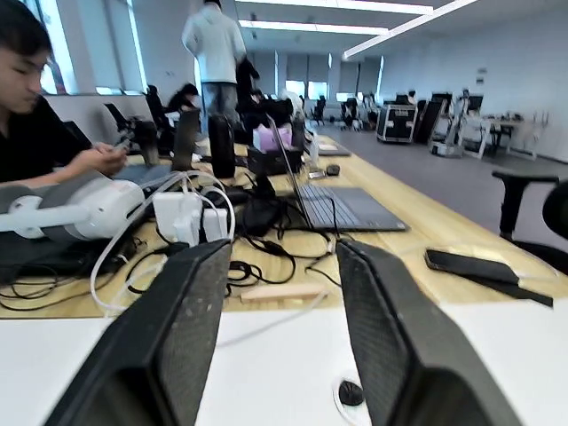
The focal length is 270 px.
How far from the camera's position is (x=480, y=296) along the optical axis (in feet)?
1.415

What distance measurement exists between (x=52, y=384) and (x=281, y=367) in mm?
229

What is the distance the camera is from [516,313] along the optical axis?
384 millimetres

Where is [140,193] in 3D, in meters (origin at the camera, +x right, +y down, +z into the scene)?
(-0.287, -0.072, 0.539)

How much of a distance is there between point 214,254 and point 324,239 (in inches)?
20.60

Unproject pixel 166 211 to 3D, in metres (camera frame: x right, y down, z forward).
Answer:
(-0.212, -0.032, 0.485)

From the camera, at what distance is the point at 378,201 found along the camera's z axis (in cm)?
79.7

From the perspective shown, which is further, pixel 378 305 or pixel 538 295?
pixel 538 295

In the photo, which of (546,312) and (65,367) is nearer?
(65,367)

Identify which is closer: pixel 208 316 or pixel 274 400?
pixel 208 316

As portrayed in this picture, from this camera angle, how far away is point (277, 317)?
0.360 metres

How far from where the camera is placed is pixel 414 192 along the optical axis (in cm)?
92.3

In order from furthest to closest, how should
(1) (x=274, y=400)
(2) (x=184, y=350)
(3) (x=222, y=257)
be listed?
(1) (x=274, y=400) > (3) (x=222, y=257) > (2) (x=184, y=350)

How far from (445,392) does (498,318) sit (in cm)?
43.3

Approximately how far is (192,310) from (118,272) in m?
0.459

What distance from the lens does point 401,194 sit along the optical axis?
896mm

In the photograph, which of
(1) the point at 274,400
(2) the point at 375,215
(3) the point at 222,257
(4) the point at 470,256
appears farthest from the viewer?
(2) the point at 375,215

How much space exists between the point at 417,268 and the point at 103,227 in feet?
1.826

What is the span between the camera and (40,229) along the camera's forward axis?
1.532ft

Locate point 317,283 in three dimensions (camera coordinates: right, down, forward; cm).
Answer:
(5.5, 9.0, 44.6)

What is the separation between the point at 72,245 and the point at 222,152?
60.5 cm

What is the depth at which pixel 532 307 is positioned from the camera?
398 millimetres

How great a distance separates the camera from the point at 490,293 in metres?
0.439
